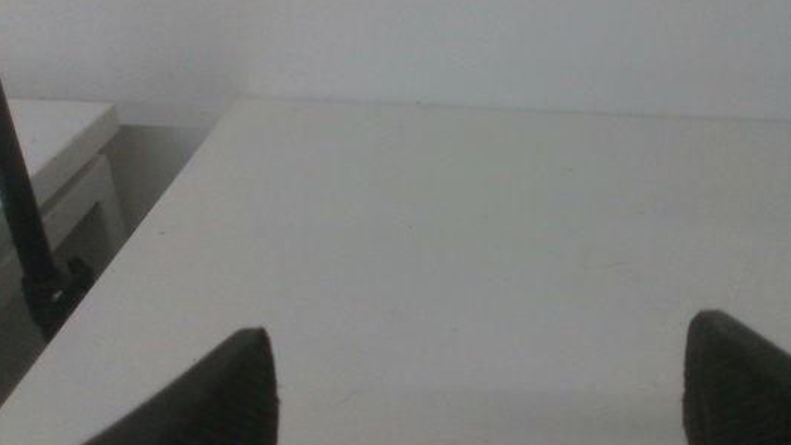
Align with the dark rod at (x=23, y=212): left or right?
Left.
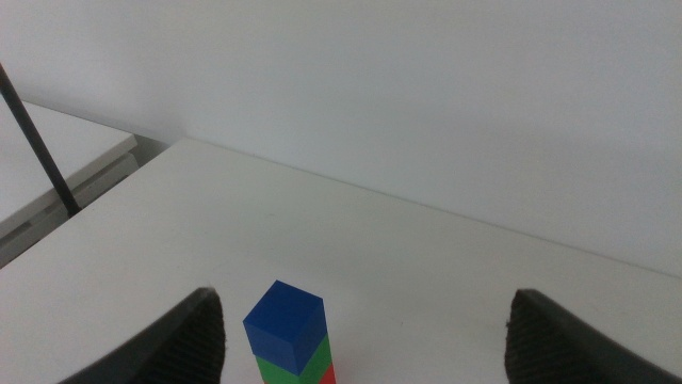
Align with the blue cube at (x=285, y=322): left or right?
Left.
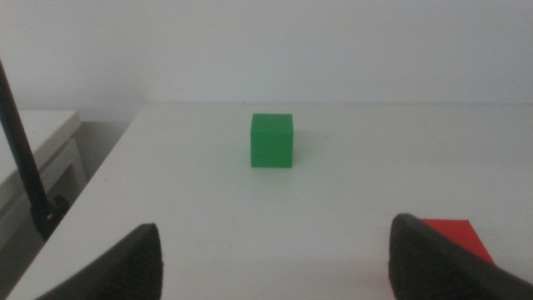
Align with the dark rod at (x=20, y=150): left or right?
Left.
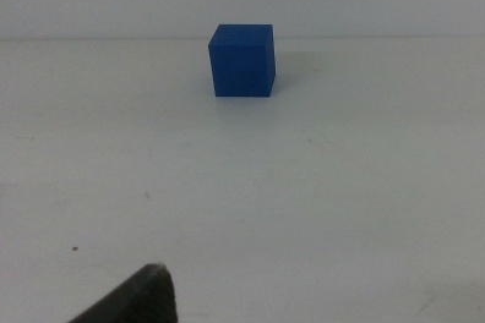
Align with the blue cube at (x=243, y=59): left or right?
Left.
